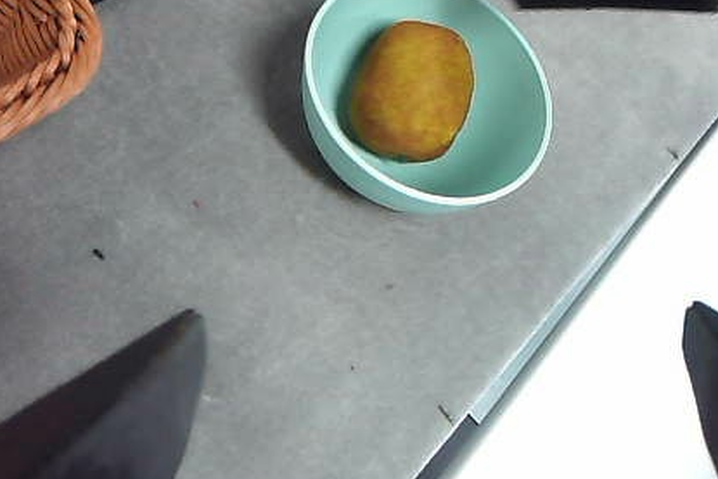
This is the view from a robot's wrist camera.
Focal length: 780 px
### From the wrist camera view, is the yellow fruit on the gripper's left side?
Yep.

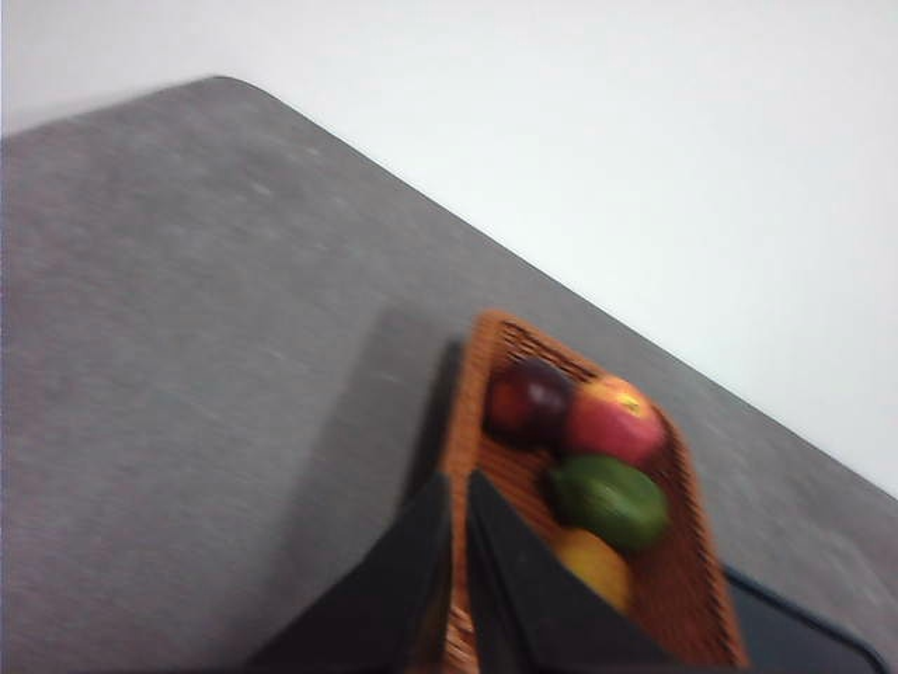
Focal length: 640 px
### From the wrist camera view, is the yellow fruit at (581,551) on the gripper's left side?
Nope.

